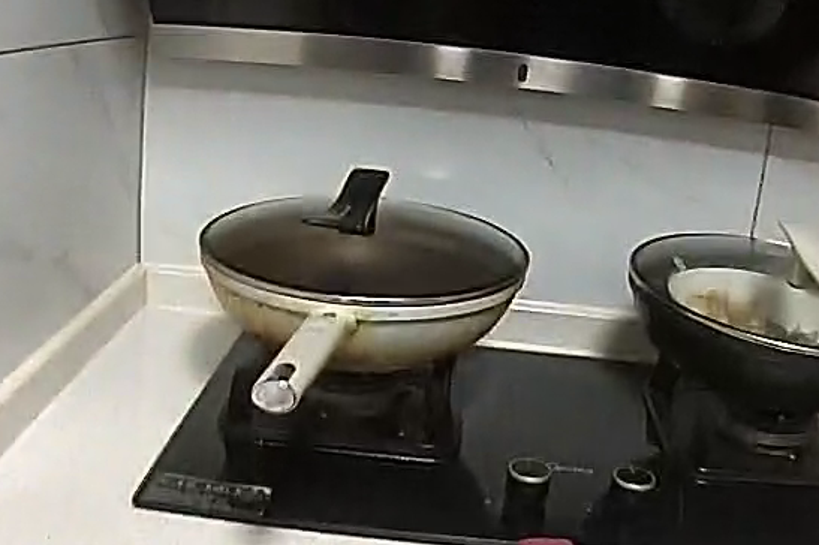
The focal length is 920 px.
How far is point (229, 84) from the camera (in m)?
1.065
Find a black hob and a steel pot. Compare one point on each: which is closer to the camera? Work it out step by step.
Black hob: at (729, 476), depth ≈ 88.5 cm
Steel pot: at (355, 280), depth ≈ 80.0 cm
Compare the depths: 80.0 < 88.5
Closer: steel pot
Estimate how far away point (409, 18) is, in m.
0.969
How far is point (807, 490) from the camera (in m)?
0.888
